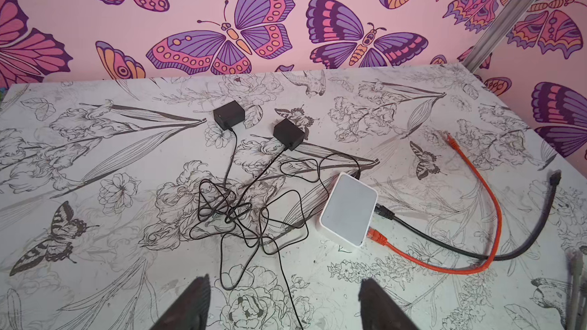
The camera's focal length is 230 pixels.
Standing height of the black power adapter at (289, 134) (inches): 1.0
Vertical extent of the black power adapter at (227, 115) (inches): 1.0
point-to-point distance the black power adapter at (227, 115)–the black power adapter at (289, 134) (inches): 4.6
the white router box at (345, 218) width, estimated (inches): 2.8
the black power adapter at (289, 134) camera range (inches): 16.4
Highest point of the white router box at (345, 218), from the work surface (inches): 0.9
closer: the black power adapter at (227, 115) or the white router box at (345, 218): white router box
